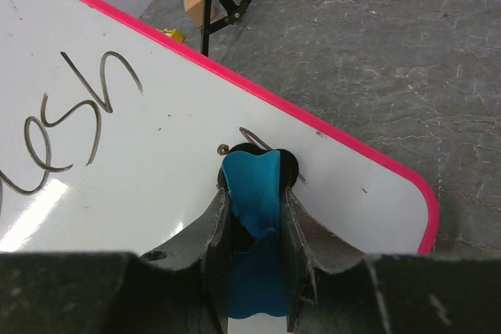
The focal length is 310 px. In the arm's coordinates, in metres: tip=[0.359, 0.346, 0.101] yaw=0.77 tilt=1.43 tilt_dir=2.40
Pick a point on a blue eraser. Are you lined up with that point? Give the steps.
Blue eraser: pixel (253, 185)
Going straight down, the gripper lands at: (257, 196)
Gap right in the picture ≈ 0.006 m
Gap up in the picture ≈ -0.001 m
Picture right, in the arm's axes = (cos(yaw), sin(yaw)) = (cos(0.77), sin(0.77)) = (0.718, 0.696)
Picture up, in the arm's axes = (-sin(yaw), cos(yaw)) = (-0.696, 0.718)
Move = gap right * picture right + gap up * picture up = 0.006 * (0.718, 0.696) + (-0.001) * (-0.696, 0.718) = (0.005, 0.003) m
Target = tip + move = (0.359, 0.346) + (0.005, 0.003) = (0.364, 0.349) m
Length of the move = sqrt(0.005^2 + 0.003^2) = 0.006 m
Lined up (within 0.02 m)? 0.006 < 0.02, so yes
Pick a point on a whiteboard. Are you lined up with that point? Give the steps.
Whiteboard: pixel (136, 174)
Going straight down, the gripper lands at: (257, 196)
Gap right in the picture ≈ -0.052 m
Gap up in the picture ≈ 0.011 m
Picture right, in the arm's axes = (cos(yaw), sin(yaw)) = (cos(0.77), sin(0.77)) = (0.718, 0.696)
Picture up, in the arm's axes = (-sin(yaw), cos(yaw)) = (-0.696, 0.718)
Move = gap right * picture right + gap up * picture up = -0.052 * (0.718, 0.696) + 0.011 * (-0.696, 0.718) = (-0.045, -0.028) m
Target = tip + move = (0.359, 0.346) + (-0.045, -0.028) = (0.314, 0.318) m
Length of the move = sqrt((-0.045)^2 + (-0.028)^2) = 0.053 m
Lined up (within 0.02 m)? 0.053 >= 0.02, so no
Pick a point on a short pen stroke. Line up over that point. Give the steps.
Short pen stroke: pixel (255, 136)
Going straight down, the gripper lands at: (257, 196)
Gap right in the picture ≈ 0.000 m
Gap up in the picture ≈ 0.032 m
Picture right, in the arm's axes = (cos(yaw), sin(yaw)) = (cos(0.77), sin(0.77)) = (0.718, 0.696)
Picture up, in the arm's axes = (-sin(yaw), cos(yaw)) = (-0.696, 0.718)
Move = gap right * picture right + gap up * picture up = 0.000 * (0.718, 0.696) + 0.032 * (-0.696, 0.718) = (-0.022, 0.023) m
Target = tip + move = (0.359, 0.346) + (-0.022, 0.023) = (0.337, 0.369) m
Length of the move = sqrt((-0.022)^2 + 0.023^2) = 0.032 m
Lined up before the move (within 0.02 m)? 0.032 >= 0.02, so no
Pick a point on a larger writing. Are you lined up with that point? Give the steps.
Larger writing: pixel (98, 123)
Going straight down, the gripper lands at: (257, 196)
Gap right in the picture ≈ -0.065 m
Gap up in the picture ≈ 0.034 m
Picture right, in the arm's axes = (cos(yaw), sin(yaw)) = (cos(0.77), sin(0.77)) = (0.718, 0.696)
Picture up, in the arm's axes = (-sin(yaw), cos(yaw)) = (-0.696, 0.718)
Move = gap right * picture right + gap up * picture up = -0.065 * (0.718, 0.696) + 0.034 * (-0.696, 0.718) = (-0.070, -0.021) m
Target = tip + move = (0.359, 0.346) + (-0.070, -0.021) = (0.289, 0.325) m
Length of the move = sqrt((-0.070)^2 + (-0.021)^2) = 0.073 m
Lined up (within 0.02 m)? 0.073 >= 0.02, so no
